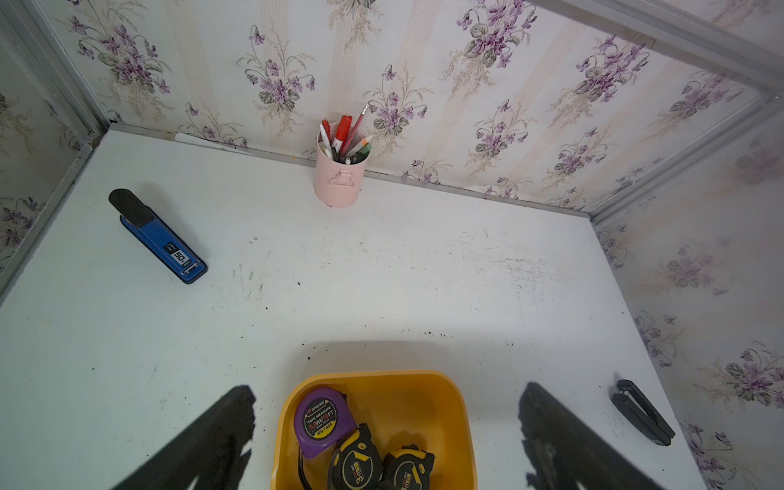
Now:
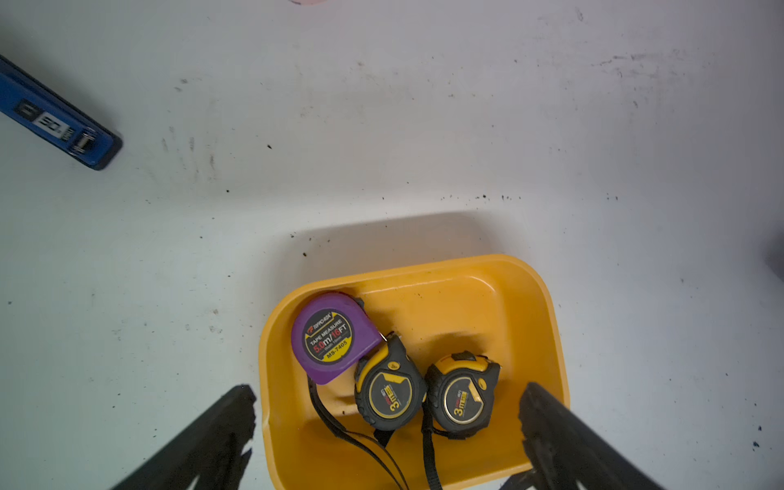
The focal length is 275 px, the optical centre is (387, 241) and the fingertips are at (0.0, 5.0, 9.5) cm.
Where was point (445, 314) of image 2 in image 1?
[399, 415]
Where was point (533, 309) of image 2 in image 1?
[456, 416]
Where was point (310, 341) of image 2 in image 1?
[307, 420]
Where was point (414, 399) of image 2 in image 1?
[373, 475]
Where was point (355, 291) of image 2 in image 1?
[342, 388]
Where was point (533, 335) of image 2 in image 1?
[456, 434]
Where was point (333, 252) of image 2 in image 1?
[328, 358]
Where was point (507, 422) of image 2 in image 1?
out of view
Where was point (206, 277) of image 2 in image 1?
[238, 366]
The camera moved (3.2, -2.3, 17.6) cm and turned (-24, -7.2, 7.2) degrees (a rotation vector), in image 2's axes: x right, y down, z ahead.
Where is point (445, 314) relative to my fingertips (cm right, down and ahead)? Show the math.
Match in image 1: (399, 415)
Lens distortion: small, but non-square pixels can throw off triangulation
Depth by eye ≈ 28.8 cm
Right of the camera ≈ 6.1 cm
Down from the camera ≈ 7.1 cm
From the fingertips = (right, down, depth) − fingertips = (6.1, 7.1, 28.8) − (0.0, 5.0, 9.5) = (6.1, 2.1, 19.3) cm
Between the fingers? no
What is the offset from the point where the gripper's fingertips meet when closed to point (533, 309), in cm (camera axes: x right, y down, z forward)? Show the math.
Match in image 1: (456, 416)
Lens distortion: small
Without the rotation = (456, 416) rotated by (24, 7.2, -7.2) degrees = (494, 275)
Shift in x = 494 − 533 = -39 px
Pixels from centre = 494 − 387 = 107 px
Depth = (focal length × move right − pixels from centre × move ahead) / shift = (275 × 3.2 − 107 × 17.6) / (-39) = (880 − 1883.2) / (-39) = -1003.2 / (-39) = 25.7 cm
Right of the camera ≈ 13.7 cm
Down from the camera ≈ 5.9 cm
From the fingertips = (right, down, depth) − fingertips = (13.7, 5.9, 25.7) − (0.0, 5.0, 9.5) = (13.7, 0.9, 16.2) cm
Between the fingers? no
